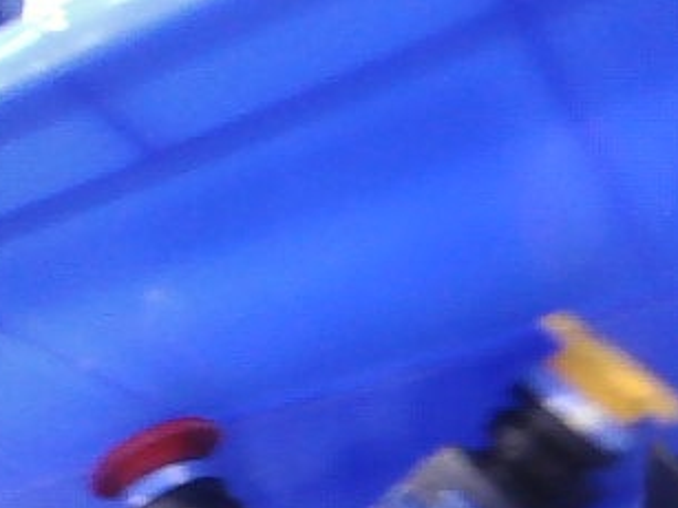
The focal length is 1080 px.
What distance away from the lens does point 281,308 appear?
0.263 metres

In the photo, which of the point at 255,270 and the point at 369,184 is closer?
the point at 369,184

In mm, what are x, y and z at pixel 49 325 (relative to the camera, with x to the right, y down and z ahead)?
(-69, 17, 257)

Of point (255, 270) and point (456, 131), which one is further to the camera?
point (255, 270)

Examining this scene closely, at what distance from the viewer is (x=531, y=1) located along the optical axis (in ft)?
0.596

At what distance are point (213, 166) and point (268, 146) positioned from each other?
12mm

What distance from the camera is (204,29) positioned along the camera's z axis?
177 millimetres

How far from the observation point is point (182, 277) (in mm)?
245

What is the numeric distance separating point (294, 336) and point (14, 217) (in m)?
0.086

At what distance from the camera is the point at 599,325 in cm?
29.1

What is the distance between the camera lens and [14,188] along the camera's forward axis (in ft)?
0.683

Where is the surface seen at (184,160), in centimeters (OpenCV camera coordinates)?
(-3.0, -1.8, 20.7)

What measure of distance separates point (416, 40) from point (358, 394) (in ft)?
0.484

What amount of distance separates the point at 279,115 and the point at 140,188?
0.034m

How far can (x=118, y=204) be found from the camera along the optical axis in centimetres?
21.7

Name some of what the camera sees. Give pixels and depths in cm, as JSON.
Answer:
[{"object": "box", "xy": [244, 257], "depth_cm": 24.1}, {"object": "yellow button", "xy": [610, 369], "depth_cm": 24.8}, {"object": "red button", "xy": [157, 460], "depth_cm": 28.8}]

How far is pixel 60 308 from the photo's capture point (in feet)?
0.820

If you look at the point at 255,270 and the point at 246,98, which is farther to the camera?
the point at 255,270
